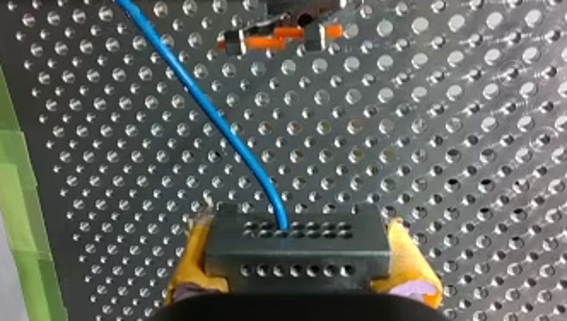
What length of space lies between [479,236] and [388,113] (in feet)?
0.337

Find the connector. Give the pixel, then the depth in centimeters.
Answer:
(298, 246), 12.3 centimeters

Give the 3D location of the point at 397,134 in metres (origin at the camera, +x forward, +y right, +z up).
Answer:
(0.324, 0.072, 0.017)

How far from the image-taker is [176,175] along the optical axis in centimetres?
37.5

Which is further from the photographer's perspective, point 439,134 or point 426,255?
point 426,255

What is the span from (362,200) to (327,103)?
7.2cm

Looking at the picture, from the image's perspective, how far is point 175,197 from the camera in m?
0.383

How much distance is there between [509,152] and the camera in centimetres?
31.1

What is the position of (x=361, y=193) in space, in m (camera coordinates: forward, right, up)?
(0.345, 0.052, -0.022)

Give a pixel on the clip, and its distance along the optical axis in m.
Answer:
(292, 29), 0.154 m

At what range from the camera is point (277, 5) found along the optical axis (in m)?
0.192

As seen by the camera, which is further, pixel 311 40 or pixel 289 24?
pixel 289 24

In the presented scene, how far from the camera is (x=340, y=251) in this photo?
0.396 feet

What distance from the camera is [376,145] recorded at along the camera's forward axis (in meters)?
0.330

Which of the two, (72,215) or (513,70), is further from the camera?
(72,215)

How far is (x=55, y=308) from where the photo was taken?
0.458m

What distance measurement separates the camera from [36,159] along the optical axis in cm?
40.1

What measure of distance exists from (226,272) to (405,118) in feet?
0.726

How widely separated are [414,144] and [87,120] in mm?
231
